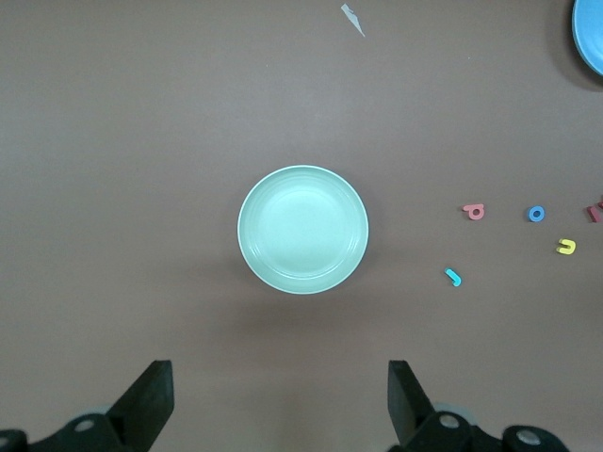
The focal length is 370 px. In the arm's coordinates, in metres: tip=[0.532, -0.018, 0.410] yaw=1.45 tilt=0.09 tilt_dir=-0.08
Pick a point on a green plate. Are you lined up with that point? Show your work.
Green plate: at (302, 217)
Spot straight below the gripper: (297, 222)
Offset right in the picture ≈ 0.009 m
Offset up in the picture ≈ 0.009 m
Picture right, in the arm's axes = (cos(yaw), sin(yaw)) = (cos(1.45), sin(1.45)) = (0.121, 0.993)
Picture up, in the arm's axes = (-sin(yaw), cos(yaw)) = (-0.993, 0.121)
Move = offset right · picture right + offset up · picture up = 0.009 · (0.121, 0.993) + 0.009 · (-0.993, 0.121) = (-0.008, 0.010) m
Goal = tip + move = (0.532, -0.018) + (-0.008, 0.010) = (0.524, -0.008) m
Distance to move = √((-0.008)² + 0.010²) = 0.013 m
Lined up (within 0.02 m)? 0.013 < 0.02, so yes
